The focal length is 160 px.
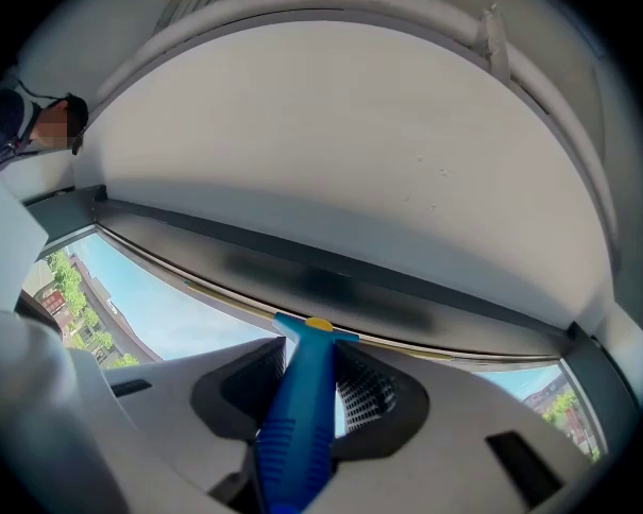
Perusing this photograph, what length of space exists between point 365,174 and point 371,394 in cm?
17.9

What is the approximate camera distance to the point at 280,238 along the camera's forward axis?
201 millimetres

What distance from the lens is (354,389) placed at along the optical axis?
7.6 centimetres

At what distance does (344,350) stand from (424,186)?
0.172 meters

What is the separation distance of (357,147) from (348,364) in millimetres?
184

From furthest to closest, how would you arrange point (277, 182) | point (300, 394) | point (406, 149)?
1. point (277, 182)
2. point (406, 149)
3. point (300, 394)

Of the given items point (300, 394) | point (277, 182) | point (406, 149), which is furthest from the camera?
point (277, 182)

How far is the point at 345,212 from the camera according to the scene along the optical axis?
175mm

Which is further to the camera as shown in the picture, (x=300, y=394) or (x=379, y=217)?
(x=379, y=217)

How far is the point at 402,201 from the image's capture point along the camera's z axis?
0.159 metres

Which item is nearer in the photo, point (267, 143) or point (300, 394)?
point (300, 394)

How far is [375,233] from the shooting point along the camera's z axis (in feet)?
0.586

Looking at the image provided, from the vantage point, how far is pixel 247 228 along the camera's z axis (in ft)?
0.667

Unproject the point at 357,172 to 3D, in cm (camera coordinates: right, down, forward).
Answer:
(3.8, -8.7, 15.5)

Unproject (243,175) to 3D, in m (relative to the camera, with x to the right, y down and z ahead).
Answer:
(-0.092, -0.100, 0.172)

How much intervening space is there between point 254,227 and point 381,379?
205 millimetres

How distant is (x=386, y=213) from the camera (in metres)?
0.168

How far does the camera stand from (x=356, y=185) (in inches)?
6.32

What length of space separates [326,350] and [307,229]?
5.28 inches

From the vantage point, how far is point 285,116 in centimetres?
13.8

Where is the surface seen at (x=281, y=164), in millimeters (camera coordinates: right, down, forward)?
(-43, -103, 161)

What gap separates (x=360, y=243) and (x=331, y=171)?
0.087 m
